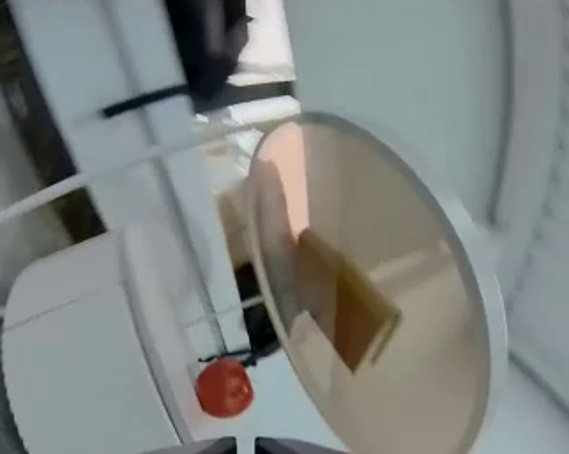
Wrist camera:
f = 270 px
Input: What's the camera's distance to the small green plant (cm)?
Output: No small green plant in this image
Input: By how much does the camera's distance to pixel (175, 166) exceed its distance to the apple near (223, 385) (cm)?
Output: ~37.6cm
